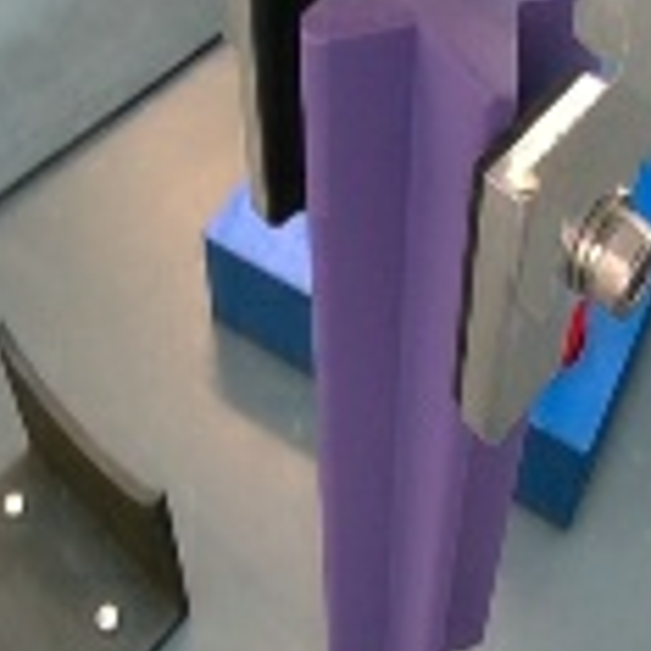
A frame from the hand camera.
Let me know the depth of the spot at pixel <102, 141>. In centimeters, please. around 62.3 cm
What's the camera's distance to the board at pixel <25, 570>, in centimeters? around 43.0 cm
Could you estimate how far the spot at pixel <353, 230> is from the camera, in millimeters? around 139 mm
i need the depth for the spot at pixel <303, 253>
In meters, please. around 0.485 m
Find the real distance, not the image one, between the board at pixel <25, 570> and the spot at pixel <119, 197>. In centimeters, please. around 22.4 cm
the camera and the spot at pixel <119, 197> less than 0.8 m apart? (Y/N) Y
